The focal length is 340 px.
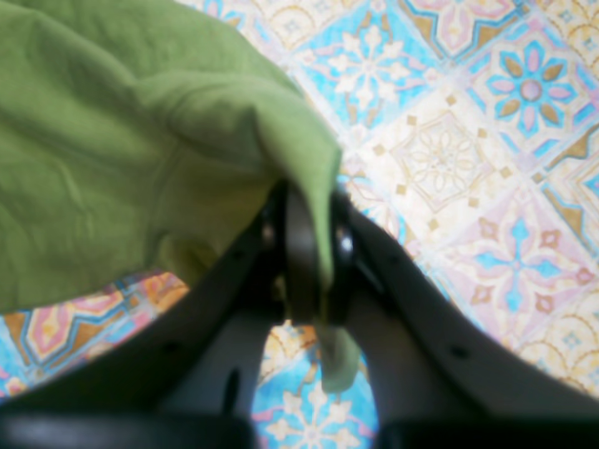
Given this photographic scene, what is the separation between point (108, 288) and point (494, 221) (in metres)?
0.270

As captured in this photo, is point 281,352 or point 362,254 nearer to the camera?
point 362,254

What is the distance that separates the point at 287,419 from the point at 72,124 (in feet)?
0.722

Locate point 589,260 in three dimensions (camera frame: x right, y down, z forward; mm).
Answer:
(205, 25, 231)

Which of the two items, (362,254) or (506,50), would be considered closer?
(362,254)

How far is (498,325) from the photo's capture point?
8.91 inches

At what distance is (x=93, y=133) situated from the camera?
192mm

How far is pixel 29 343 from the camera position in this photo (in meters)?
0.231

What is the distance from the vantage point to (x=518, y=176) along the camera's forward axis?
239mm

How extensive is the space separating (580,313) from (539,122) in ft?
0.456

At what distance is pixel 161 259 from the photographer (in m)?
0.205

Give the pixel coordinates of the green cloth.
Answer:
(39, 155)

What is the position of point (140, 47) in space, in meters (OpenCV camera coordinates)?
(-0.085, -0.095, 0.188)

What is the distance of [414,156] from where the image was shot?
24.3cm

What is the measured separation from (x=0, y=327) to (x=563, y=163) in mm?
406

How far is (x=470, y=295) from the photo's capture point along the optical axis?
229 millimetres

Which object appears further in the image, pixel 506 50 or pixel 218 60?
pixel 506 50

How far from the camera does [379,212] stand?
0.239 metres
